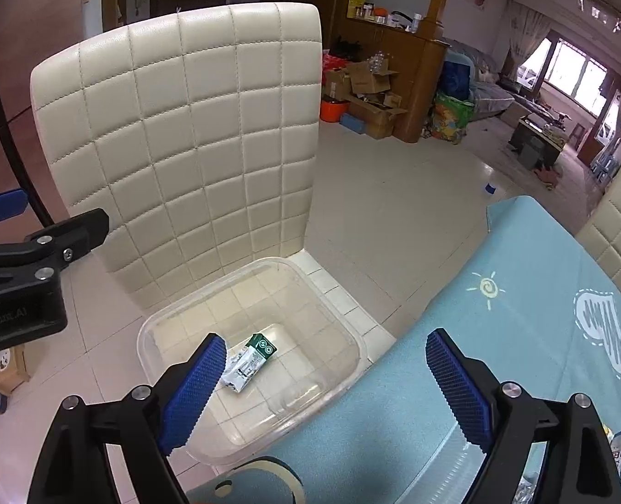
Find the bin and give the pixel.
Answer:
(349, 370)

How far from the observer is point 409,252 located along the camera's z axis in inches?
51.29

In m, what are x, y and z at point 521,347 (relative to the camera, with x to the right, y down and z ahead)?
(0.198, 0.090, 0.200)

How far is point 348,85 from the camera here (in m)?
1.846

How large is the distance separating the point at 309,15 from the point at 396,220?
49.05 inches

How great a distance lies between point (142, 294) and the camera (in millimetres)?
415

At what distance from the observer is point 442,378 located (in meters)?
0.090

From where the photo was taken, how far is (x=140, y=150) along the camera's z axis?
0.924ft

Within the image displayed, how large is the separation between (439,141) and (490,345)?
240.7cm

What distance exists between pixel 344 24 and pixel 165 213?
92.31 inches

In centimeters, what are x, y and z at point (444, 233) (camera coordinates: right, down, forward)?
(72.2, -10.2, 140.9)

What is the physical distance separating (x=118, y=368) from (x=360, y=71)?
221.6 cm

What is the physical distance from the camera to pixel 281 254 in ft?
2.005

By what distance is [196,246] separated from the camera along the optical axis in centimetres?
44.1

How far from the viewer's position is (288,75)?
32.7 cm

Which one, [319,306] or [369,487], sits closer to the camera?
[369,487]

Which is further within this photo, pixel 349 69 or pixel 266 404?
pixel 349 69

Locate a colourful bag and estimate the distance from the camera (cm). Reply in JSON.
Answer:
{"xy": [452, 118], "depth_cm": 198.8}

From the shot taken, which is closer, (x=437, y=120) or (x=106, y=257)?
(x=106, y=257)
